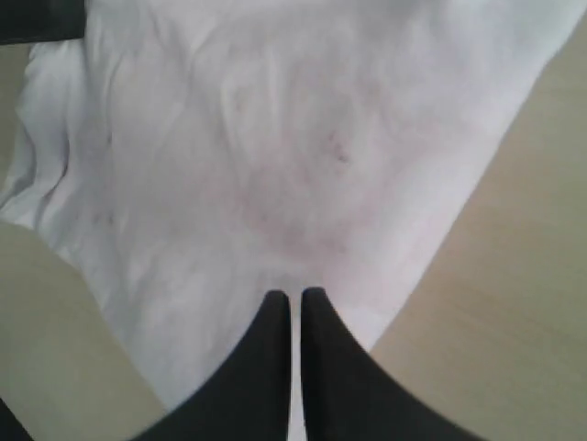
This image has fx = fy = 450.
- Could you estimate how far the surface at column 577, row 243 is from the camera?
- About 15.5 centimeters.
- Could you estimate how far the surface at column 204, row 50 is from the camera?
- About 24.2 centimeters.
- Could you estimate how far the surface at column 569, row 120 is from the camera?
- About 16.0 centimeters.
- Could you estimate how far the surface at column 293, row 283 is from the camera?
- About 20.5 centimeters.
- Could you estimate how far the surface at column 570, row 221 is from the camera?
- About 15.6 centimeters.
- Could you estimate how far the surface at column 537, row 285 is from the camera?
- About 15.9 centimeters.
